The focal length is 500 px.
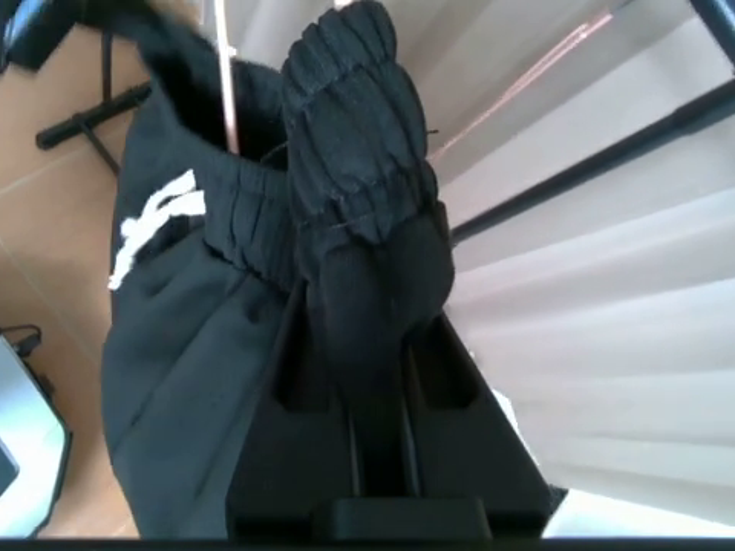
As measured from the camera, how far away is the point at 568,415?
1.446 m

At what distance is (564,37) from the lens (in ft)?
2.759

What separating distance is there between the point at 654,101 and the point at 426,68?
0.440 meters

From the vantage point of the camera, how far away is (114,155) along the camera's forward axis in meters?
1.285

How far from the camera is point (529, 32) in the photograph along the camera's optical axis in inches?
34.32

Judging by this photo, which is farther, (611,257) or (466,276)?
(466,276)

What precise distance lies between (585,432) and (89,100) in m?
1.666

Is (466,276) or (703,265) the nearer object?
(703,265)

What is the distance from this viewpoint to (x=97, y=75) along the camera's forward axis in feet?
4.326

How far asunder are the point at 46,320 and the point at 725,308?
1.431 meters

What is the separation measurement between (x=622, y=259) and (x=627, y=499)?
2.741ft

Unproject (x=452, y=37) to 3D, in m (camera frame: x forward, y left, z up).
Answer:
(0.972, -0.160, 0.461)

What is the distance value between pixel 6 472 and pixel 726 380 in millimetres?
1369

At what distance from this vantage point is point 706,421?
110.4 cm

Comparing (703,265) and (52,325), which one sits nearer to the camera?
(703,265)

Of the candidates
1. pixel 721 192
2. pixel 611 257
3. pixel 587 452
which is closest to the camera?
pixel 721 192

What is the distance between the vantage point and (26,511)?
831 mm

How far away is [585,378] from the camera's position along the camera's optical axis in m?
1.301

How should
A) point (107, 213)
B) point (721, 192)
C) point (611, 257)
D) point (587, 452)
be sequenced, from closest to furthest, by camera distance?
point (721, 192) → point (611, 257) → point (107, 213) → point (587, 452)

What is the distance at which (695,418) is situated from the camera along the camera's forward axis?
3.667 feet

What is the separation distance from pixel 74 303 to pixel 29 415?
372 millimetres

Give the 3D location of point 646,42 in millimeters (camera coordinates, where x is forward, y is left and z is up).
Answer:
(753, -403, 339)

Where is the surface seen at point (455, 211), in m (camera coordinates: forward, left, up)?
(1.255, -0.212, 0.157)
